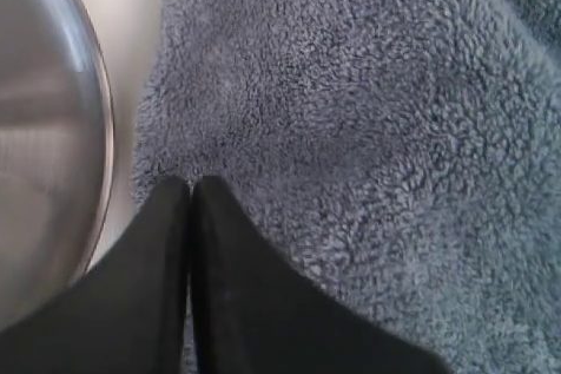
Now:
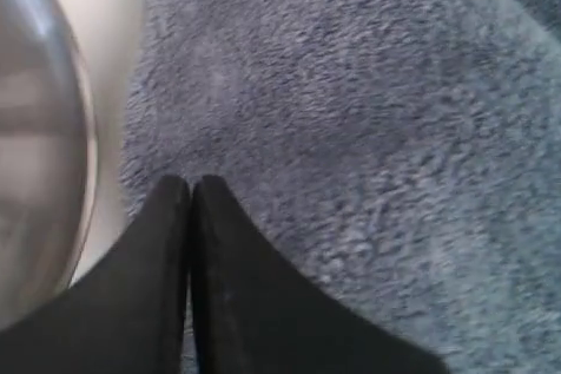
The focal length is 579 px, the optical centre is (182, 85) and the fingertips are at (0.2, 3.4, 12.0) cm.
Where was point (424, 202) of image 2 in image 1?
[402, 216]
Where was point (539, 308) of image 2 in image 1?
[508, 320]
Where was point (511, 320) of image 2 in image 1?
[480, 331]
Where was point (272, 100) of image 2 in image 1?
[276, 108]
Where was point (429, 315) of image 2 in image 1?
[400, 322]
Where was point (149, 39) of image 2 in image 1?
[163, 47]
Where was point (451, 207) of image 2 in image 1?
[428, 221]
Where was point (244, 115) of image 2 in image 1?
[249, 121]
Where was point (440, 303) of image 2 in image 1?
[411, 311]
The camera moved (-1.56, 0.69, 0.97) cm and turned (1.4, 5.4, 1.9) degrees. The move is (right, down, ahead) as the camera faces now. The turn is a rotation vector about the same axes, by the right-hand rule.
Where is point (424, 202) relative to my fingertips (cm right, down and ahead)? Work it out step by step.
Same point in image 1: (402, 216)
Lens distortion: small
Corrected for the turn = (402, 216) rotated by (-1.4, -5.4, -1.9) degrees = (347, 220)
Shift in x = 347 − 424 = -77 px
Pixels from centre = 347 − 182 = 165 px
Depth = (focal length × move right − pixels from centre × move ahead) ÷ shift = (579 × (-1.56) − 165 × 0.97) ÷ (-77) = (-903.24 − 160.05) ÷ (-77) = -1063.29 ÷ (-77) = 13.8 cm
Right of the camera = (x − centre x) × depth ÷ focal length = (424 − 182) × 13.8 ÷ 579 = 5.8 cm
Down from the camera = (y − centre y) × depth ÷ focal length = (202 − 85) × 13.8 ÷ 579 = 2.8 cm
Offset = (right, down, depth) − fingertips = (5.8, 2.8, 13.8) − (0.2, 3.4, 12.0) = (5.6, -0.6, 1.8) cm
Between the fingers? no
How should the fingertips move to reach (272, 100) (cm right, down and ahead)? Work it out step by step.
Same point in image 1: (276, 108)
Lens distortion: small
Corrected for the turn = (276, 108) rotated by (-1.4, -5.4, -1.9) degrees = (222, 120)
Shift in x = 222 − 272 = -50 px
Pixels from centre = 222 − 182 = 40 px
Depth = (focal length × move right − pixels from centre × move ahead) ÷ shift = (579 × (-1.56) − 40 × 0.97) ÷ (-50) = (-903.24 − 38.8) ÷ (-50) = -942.04 ÷ (-50) = 18.8 cm
Right of the camera = (x − centre x) × depth ÷ focal length = (272 − 182) × 18.8 ÷ 579 = 2.9 cm
Down from the camera = (y − centre y) × depth ÷ focal length = (100 − 85) × 18.8 ÷ 579 = 0.5 cm
Offset = (right, down, depth) − fingertips = (2.9, 0.5, 18.8) − (0.2, 3.4, 12.0) = (2.7, -2.9, 6.8) cm
Between the fingers? no
